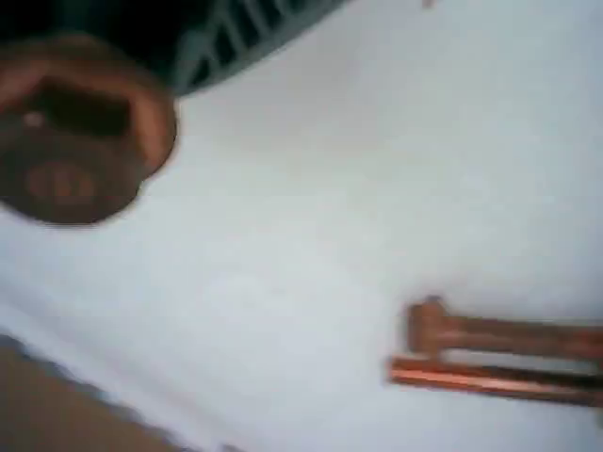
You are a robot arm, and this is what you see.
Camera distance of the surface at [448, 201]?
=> 13.9cm
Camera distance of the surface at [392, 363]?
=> 15.5cm
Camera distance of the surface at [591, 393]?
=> 14.9cm
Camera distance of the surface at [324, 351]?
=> 16.2cm
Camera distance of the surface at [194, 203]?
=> 14.2cm
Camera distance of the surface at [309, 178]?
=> 13.7cm
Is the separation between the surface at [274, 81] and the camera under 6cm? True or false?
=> False
